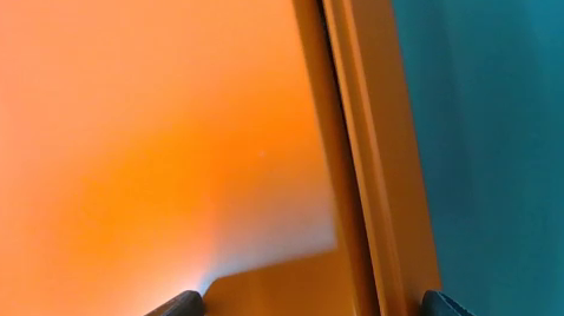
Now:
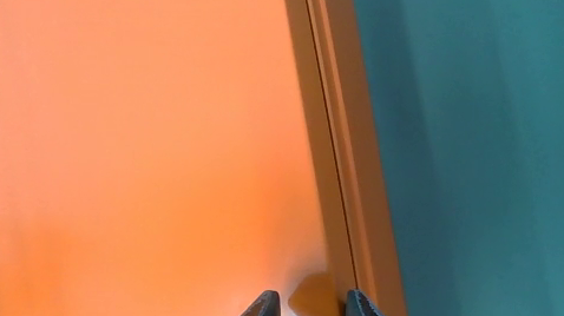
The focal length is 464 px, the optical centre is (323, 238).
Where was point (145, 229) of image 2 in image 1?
out of view
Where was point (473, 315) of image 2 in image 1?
out of view
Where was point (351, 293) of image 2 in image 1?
on the gripper
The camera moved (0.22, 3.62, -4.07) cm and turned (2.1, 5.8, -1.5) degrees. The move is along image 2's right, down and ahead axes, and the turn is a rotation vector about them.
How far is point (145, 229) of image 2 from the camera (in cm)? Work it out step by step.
Match in image 1: out of view, so can't triangulate
Depth ≈ 17.6 cm
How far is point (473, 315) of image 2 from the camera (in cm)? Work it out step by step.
Match in image 1: out of view, so can't triangulate
Depth ≈ 21.2 cm
